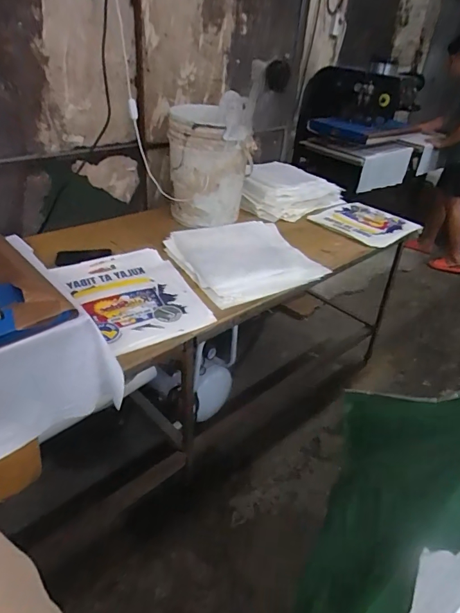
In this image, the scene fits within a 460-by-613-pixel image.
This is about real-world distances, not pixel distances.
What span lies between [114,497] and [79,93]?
1.294 meters

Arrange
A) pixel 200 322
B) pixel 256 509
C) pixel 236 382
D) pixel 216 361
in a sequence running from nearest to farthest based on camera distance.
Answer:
pixel 200 322 < pixel 256 509 < pixel 216 361 < pixel 236 382

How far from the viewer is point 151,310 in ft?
3.581

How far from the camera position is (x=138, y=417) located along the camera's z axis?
72.29 inches

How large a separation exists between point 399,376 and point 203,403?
108.3 cm

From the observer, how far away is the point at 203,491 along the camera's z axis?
1.322m

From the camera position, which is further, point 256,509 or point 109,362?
point 256,509

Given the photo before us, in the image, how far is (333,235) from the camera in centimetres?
161.0

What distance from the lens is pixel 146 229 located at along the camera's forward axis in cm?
147.1

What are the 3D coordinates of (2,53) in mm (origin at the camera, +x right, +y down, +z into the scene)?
(-617, -687, 1123)

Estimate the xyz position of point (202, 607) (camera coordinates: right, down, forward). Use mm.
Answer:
(-79, 851, 1169)

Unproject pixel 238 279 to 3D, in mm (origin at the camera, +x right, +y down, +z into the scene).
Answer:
(24, -81, 1232)

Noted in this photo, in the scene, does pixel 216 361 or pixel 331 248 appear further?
pixel 216 361

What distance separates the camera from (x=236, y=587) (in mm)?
1186

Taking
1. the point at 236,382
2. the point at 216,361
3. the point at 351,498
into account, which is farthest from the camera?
the point at 236,382

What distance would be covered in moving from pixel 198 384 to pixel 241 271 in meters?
0.522

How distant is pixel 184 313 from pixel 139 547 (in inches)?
30.40

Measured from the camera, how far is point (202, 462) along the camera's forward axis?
4.384ft

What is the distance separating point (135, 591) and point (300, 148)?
2.504 meters

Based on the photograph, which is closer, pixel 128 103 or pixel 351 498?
pixel 351 498

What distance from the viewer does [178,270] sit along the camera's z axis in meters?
1.290

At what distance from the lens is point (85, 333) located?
78.4 centimetres

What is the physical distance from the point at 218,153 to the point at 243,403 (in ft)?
3.255
